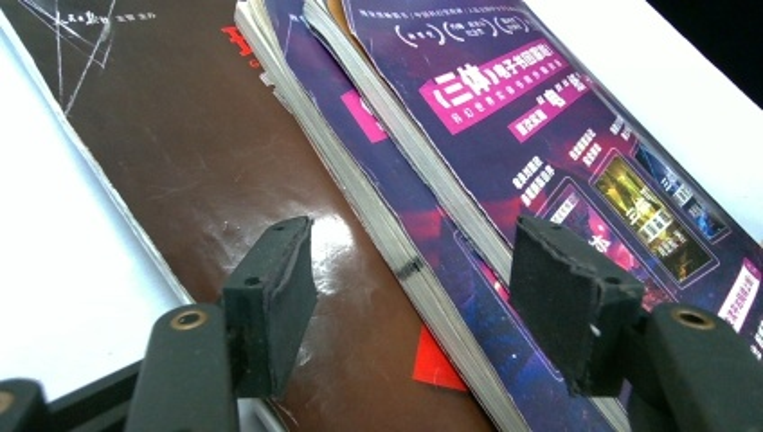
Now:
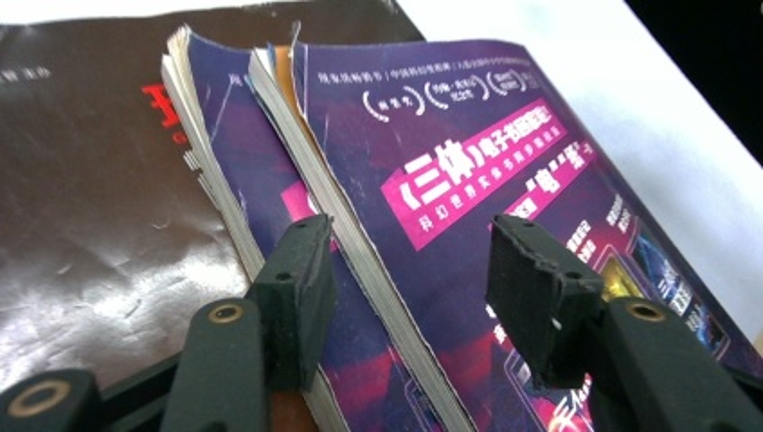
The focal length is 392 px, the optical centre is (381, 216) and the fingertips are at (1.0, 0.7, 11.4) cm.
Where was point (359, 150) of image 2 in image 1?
[398, 63]
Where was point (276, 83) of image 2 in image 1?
[329, 14]
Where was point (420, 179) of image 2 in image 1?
[448, 88]
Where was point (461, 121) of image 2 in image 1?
[476, 51]
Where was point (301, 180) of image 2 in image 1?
[355, 88]
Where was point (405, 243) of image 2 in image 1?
[443, 128]
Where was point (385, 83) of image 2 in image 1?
[411, 20]
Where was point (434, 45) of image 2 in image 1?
out of view
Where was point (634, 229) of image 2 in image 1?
[635, 139]
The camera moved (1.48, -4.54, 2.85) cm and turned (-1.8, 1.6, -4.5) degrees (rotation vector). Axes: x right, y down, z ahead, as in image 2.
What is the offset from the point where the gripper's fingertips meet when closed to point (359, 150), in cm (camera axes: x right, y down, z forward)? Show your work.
Same point in image 1: (398, 63)
Lens distortion: small
Corrected for the turn = (398, 63) rotated by (1.8, -1.6, 4.5) degrees = (400, 50)
Parallax in y = 50 − 150 = -100 px
Pixels from centre = 50 − 216 = -166 px
Depth = (focal length × move down − pixels from centre × move ahead) ÷ parallax = (392 × (-4.54) − (-166) × 2.85) ÷ (-100) = (-1779.68 − (-473.1)) ÷ (-100) = -1306.58 ÷ (-100) = 13.1 cm
Right of the camera = (x − centre x) × depth ÷ focal length = (359 − 381) × 13.1 ÷ 392 = -0.7 cm
Down from the camera = (y − centre y) × depth ÷ focal length = (150 − 216) × 13.1 ÷ 392 = -2.2 cm
From the fingertips = (right, down, depth) − fingertips = (-0.7, -2.2, 13.1) − (1.0, 0.7, 11.4) = (-1.7, -2.9, 1.7) cm
Is that point where the fingertips would close? no
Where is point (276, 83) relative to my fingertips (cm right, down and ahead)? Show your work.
Same point in image 1: (329, 14)
Lens distortion: small
Corrected for the turn = (329, 14) rotated by (1.8, -1.6, 4.5) degrees = (334, -7)
Parallax in y = -7 − 83 = -90 px
Pixels from centre = -7 − 216 = -223 px
Depth = (focal length × move down − pixels from centre × move ahead) ÷ parallax = (392 × (-4.54) − (-223) × 2.85) ÷ (-90) = (-1779.68 − (-635.55)) ÷ (-90) = -1144.13 ÷ (-90) = 12.7 cm
Right of the camera = (x − centre x) × depth ÷ focal length = (276 − 381) × 12.7 ÷ 392 = -3.4 cm
Down from the camera = (y − centre y) × depth ÷ focal length = (83 − 216) × 12.7 ÷ 392 = -4.3 cm
From the fingertips = (right, down, depth) − fingertips = (-3.4, -4.3, 12.7) − (1.0, 0.7, 11.4) = (-4.4, -5.0, 1.3) cm
Is that point where the fingertips would close? no
